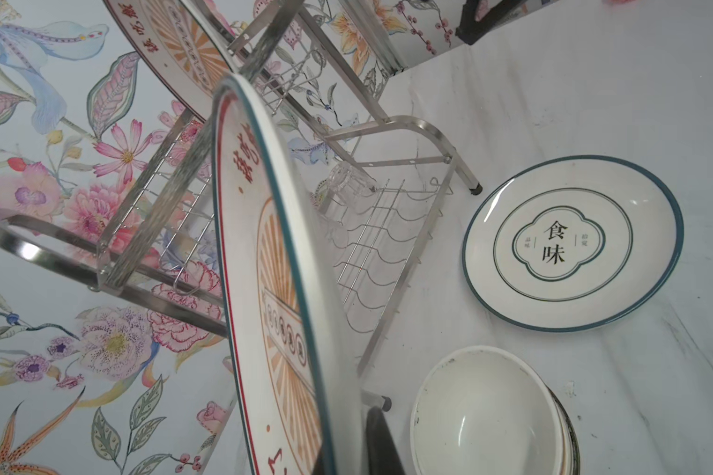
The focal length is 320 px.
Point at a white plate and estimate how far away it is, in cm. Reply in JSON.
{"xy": [575, 233], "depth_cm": 34.6}
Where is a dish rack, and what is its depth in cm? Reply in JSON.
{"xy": [163, 217], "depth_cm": 22.5}
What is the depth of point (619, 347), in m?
0.280
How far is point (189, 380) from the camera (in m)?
0.616
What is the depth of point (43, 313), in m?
0.480
